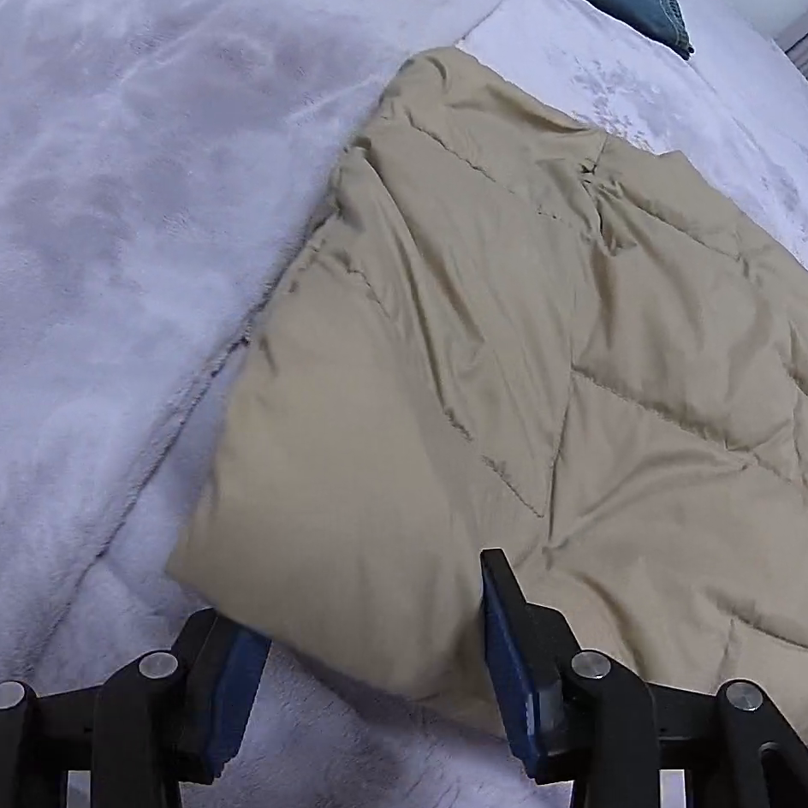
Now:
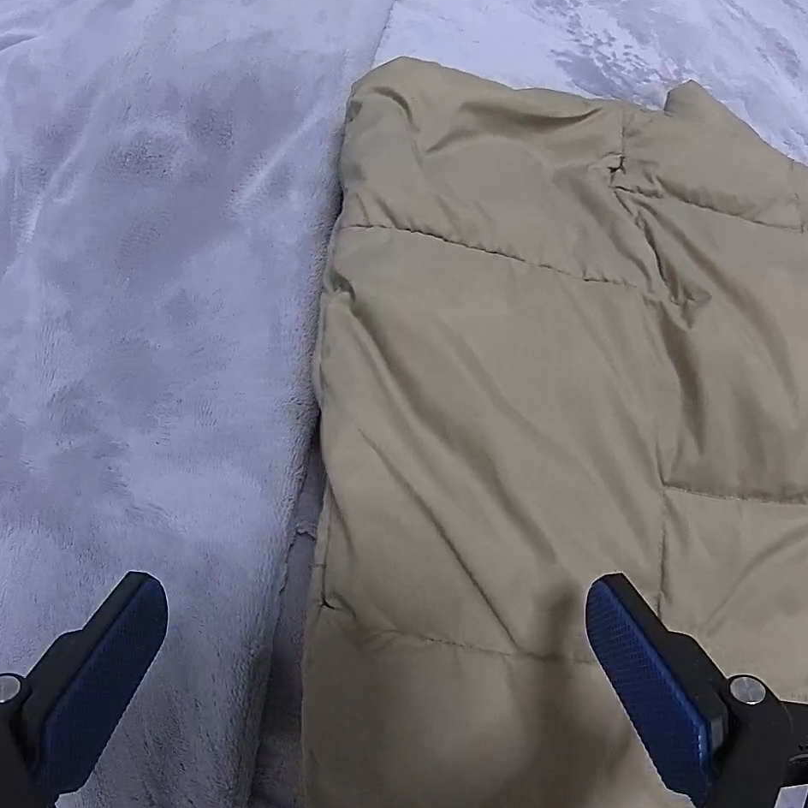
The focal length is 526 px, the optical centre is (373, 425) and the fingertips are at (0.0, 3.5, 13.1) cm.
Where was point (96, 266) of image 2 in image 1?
[171, 107]
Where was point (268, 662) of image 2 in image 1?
[177, 424]
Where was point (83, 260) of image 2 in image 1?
[163, 101]
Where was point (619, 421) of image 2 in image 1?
[545, 304]
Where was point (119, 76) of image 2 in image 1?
out of view
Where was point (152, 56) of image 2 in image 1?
out of view
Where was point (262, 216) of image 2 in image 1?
[305, 129]
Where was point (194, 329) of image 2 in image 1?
[225, 174]
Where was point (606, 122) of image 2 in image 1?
[590, 139]
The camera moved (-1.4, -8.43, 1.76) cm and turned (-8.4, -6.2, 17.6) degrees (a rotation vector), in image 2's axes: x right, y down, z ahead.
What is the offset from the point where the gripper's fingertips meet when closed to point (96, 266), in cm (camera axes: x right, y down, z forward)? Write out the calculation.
Same point in image 1: (171, 107)
Lens distortion: too large to triangulate
Depth ≈ 17.9 cm
Right of the camera ≈ -10.9 cm
Down from the camera ≈ -6.2 cm
Offset = (right, down, depth) - fingertips = (-10.9, -6.2, 17.9) - (0.0, 3.5, 13.1) = (-10.9, -9.7, 4.8) cm
Is that point where the fingertips would close? no
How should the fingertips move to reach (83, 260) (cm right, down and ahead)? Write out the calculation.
Same point in image 1: (163, 101)
Lens distortion: too large to triangulate
Depth ≈ 17.8 cm
Right of the camera ≈ -11.5 cm
Down from the camera ≈ -6.5 cm
Offset = (right, down, depth) - fingertips = (-11.5, -6.5, 17.8) - (0.0, 3.5, 13.1) = (-11.5, -10.0, 4.7) cm
Is that point where the fingertips would close? no
